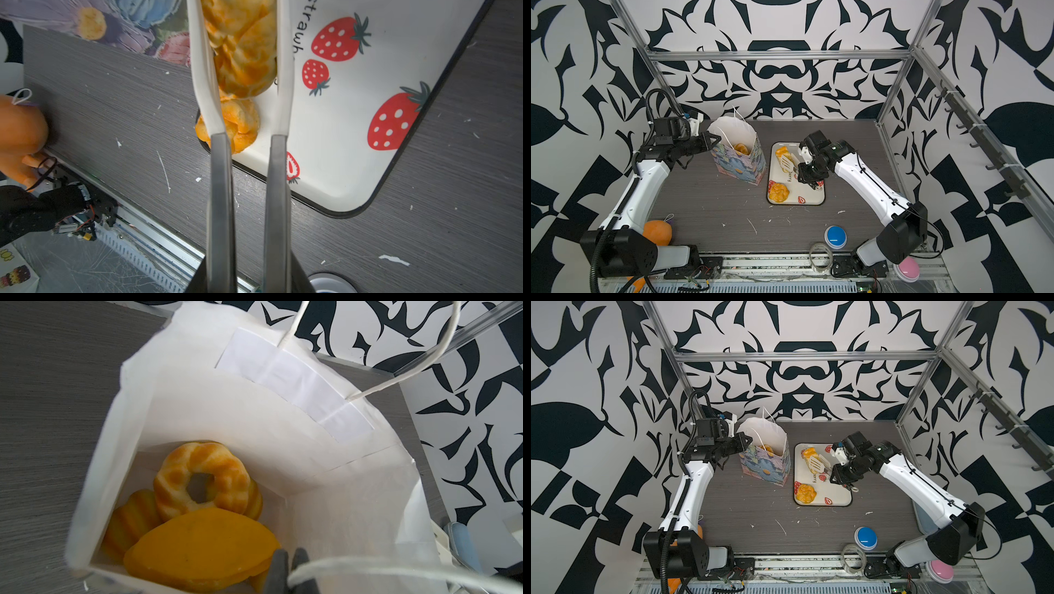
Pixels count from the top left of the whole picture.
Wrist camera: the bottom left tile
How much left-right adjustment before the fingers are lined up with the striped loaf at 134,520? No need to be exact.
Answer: Something like 15 centimeters left.
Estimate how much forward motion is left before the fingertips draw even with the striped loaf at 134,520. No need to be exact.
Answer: About 11 centimeters along the axis.
